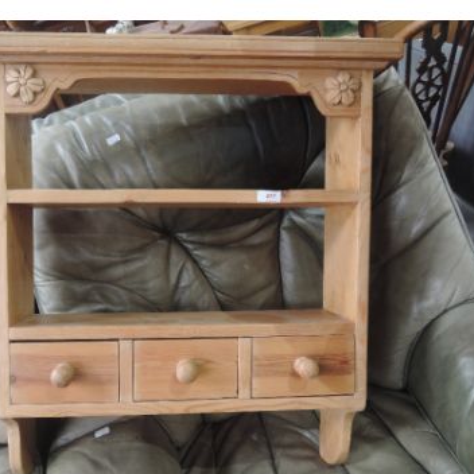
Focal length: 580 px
[INFO] Euclidean distance the pine wall shelf unit at (181,340) to the tufted leather cushion at (168,236) (centimetres): 28.7
[INFO] Euclidean distance the sofa seat cushion at (261,453) to the lower shelf board at (185,405) (centimetres): 22.4
[INFO] Euclidean distance the shelf top board at (179,49) to the carved flower rosette at (23,82) (centimetres): 22.8
[INFO] Euclidean distance pixel (185,131) to pixel (396,288) (centimetres): 48.0
[INFO] Euclidean distance pixel (384,144) to pixel (208,68) (centimetres): 39.5
